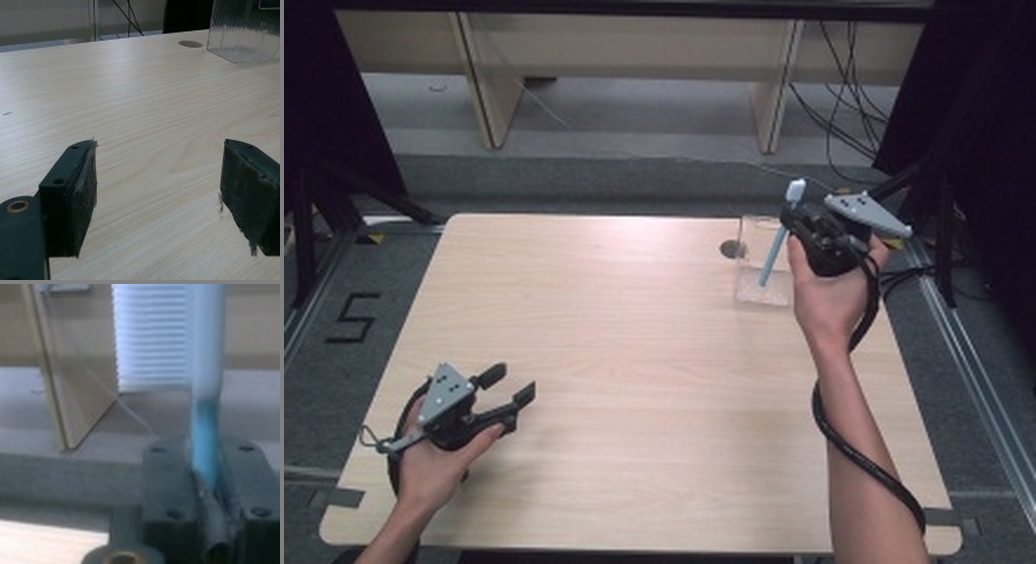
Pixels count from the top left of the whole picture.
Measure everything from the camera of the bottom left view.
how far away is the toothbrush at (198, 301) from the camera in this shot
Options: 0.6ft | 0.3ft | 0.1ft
0.3ft
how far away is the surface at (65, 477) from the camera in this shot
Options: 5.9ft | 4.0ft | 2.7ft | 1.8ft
5.9ft
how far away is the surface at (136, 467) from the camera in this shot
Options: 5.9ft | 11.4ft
5.9ft
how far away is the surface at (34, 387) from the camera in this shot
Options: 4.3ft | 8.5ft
8.5ft
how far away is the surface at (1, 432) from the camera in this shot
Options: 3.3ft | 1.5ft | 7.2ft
7.2ft
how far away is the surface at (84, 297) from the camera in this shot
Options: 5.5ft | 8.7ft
5.5ft
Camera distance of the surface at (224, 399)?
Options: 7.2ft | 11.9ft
7.2ft
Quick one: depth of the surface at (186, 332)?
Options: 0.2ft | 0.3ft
0.3ft
